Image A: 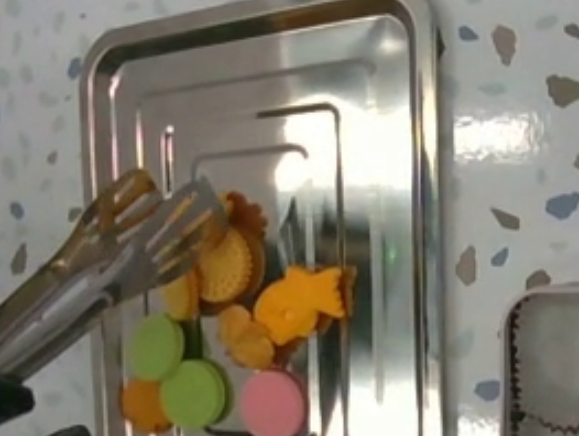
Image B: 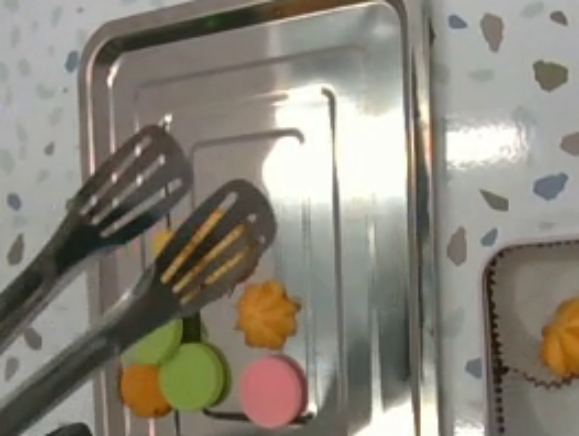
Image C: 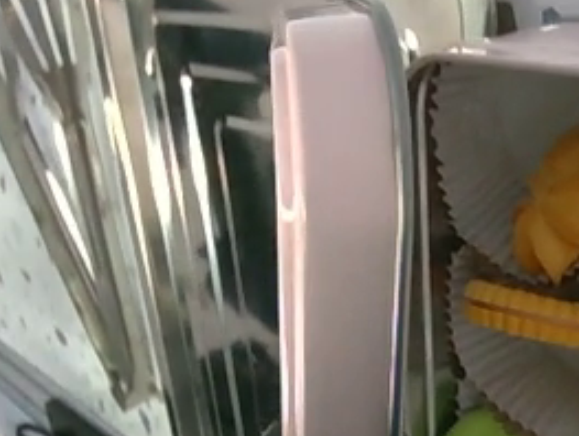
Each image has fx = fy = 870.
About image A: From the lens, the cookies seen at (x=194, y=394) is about 0.541 m away.
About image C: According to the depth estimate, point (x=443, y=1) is 0.283 m from the camera.
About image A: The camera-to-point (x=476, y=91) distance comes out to 0.458 m.
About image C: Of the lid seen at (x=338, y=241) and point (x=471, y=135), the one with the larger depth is point (x=471, y=135).
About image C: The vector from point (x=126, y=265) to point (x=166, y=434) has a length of 0.123 m.
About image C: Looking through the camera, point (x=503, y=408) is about 0.263 m away.
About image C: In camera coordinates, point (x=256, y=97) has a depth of 0.381 m.
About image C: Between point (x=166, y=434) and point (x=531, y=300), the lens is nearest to point (x=531, y=300).
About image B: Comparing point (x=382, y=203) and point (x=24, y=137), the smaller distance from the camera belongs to point (x=382, y=203).
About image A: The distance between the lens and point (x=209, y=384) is 0.536 m.
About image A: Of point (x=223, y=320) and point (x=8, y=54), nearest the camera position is point (x=223, y=320).
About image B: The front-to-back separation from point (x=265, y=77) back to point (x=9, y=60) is 0.126 m.
